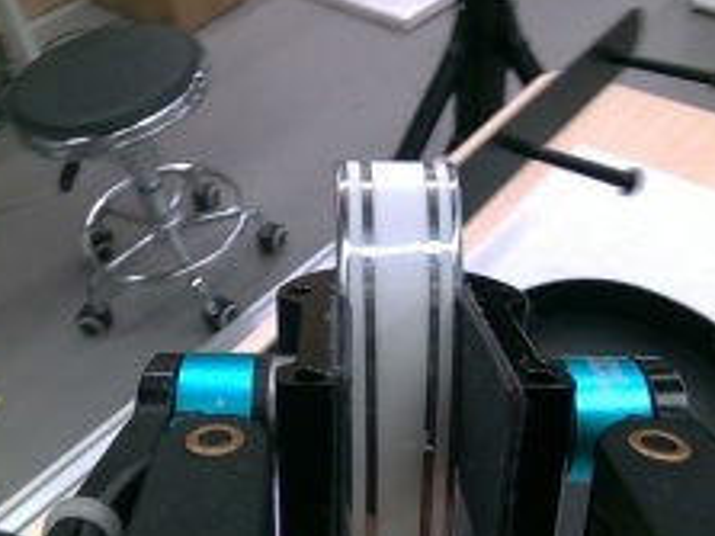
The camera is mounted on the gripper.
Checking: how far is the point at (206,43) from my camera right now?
2.041 m

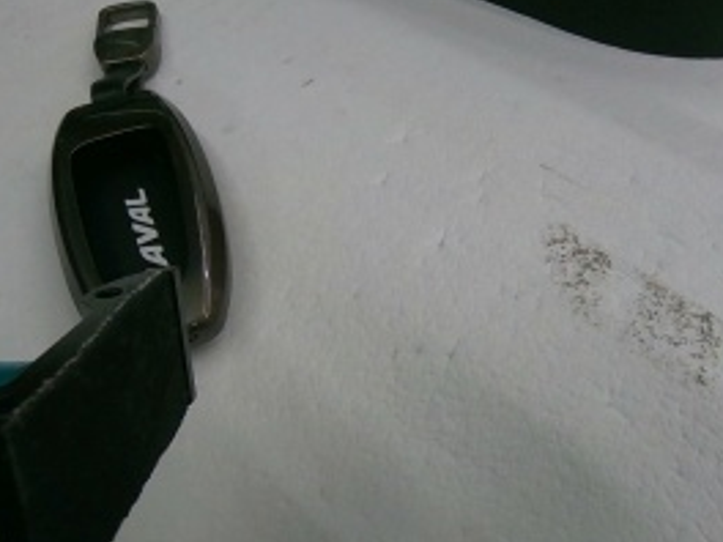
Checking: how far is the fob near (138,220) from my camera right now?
0.160 m

